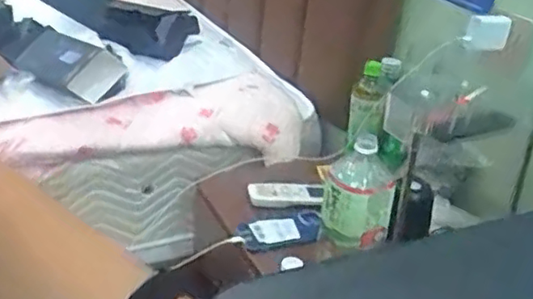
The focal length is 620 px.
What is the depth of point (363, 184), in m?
0.78
